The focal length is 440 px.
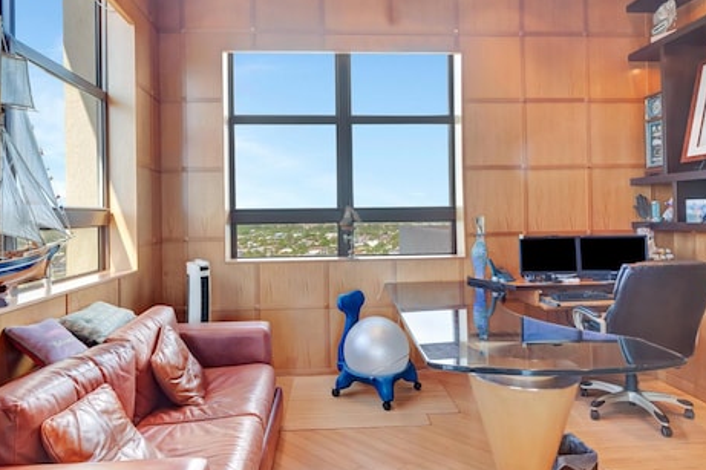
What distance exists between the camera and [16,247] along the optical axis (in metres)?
2.25

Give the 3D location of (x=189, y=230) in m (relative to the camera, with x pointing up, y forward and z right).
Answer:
(0.05, 3.88, -1.47)

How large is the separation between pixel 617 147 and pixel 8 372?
4.78 m

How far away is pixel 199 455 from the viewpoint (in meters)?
1.84

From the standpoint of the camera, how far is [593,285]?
11.3ft

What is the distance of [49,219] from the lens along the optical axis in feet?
7.23

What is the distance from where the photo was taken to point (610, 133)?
4.09 m

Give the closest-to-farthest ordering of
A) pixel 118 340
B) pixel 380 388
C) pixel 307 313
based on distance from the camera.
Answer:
pixel 118 340 < pixel 380 388 < pixel 307 313

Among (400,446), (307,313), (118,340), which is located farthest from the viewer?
(307,313)

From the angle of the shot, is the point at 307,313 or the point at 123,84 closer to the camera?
the point at 123,84

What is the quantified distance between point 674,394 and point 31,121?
469 centimetres

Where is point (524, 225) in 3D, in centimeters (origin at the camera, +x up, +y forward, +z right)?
(9, 407, 159)

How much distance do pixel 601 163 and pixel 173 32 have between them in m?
4.09

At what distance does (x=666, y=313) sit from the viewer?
273 cm

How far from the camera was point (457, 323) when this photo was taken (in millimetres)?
2260

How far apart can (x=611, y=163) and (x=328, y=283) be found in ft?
9.44

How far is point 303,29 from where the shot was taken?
12.6 feet

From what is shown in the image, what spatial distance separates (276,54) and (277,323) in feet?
8.18

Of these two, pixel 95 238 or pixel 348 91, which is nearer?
pixel 95 238

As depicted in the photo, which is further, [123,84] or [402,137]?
[402,137]

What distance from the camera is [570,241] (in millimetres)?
3715

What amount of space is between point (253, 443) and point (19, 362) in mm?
1155

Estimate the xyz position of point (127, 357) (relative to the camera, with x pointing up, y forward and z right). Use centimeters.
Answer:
(-57, 207, -106)
